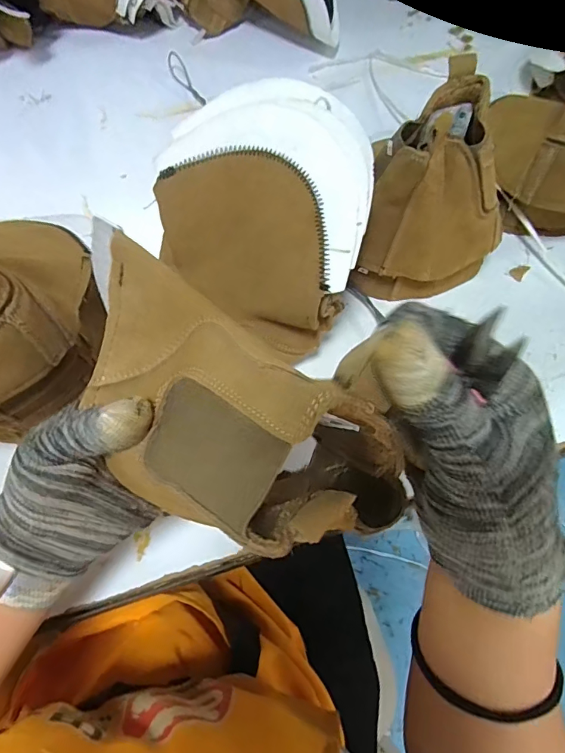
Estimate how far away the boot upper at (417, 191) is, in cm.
40.0
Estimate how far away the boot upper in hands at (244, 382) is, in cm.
21.4
